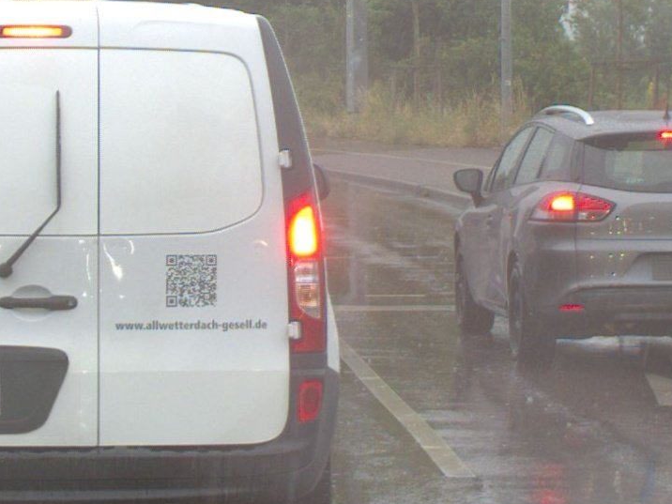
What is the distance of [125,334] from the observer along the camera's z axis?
939 cm

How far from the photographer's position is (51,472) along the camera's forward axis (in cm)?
933

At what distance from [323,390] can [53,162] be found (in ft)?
3.38

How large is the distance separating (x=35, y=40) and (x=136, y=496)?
135cm

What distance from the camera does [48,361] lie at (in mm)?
9320

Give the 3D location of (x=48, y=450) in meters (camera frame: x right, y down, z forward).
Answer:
(-0.84, 0.57, 9.36)

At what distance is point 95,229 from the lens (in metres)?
9.38

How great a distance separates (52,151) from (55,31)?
363mm

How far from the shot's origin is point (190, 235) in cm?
942

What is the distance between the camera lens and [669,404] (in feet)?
57.8

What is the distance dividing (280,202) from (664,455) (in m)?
8.45

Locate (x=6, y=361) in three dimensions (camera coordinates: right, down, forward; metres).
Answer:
(-0.97, 0.32, 9.39)

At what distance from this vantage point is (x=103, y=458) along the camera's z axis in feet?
30.6

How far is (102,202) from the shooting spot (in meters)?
9.34

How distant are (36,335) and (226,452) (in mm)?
654

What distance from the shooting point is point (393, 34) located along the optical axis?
70183 millimetres

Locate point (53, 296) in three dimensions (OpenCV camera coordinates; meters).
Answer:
(-0.83, 0.13, 9.37)

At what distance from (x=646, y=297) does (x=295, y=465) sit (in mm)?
8296
